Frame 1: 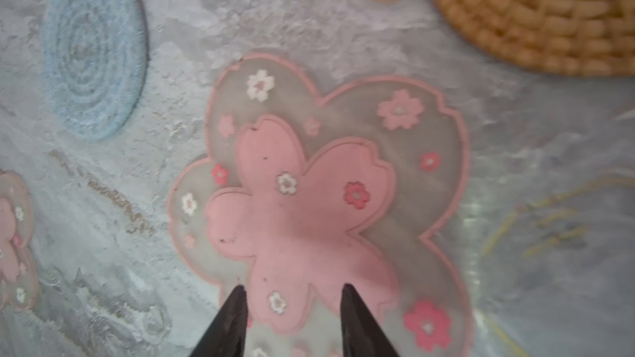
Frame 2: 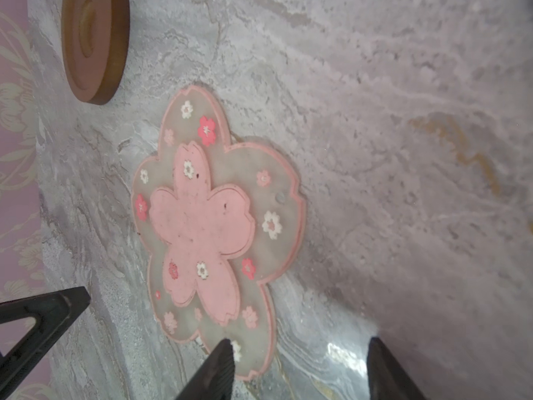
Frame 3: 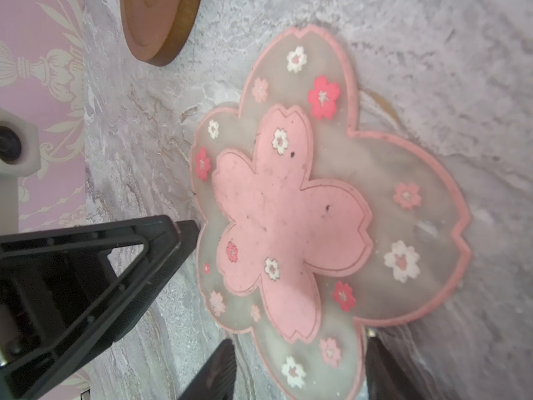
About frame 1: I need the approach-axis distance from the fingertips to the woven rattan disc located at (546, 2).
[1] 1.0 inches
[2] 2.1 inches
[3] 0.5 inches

[1] 1.0 inches

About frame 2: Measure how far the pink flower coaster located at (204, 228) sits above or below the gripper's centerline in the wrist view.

Up 0.3 inches

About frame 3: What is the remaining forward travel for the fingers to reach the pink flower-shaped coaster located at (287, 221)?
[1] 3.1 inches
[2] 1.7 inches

[2] 1.7 inches

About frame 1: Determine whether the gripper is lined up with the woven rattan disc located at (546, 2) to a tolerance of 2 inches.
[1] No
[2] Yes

[1] No

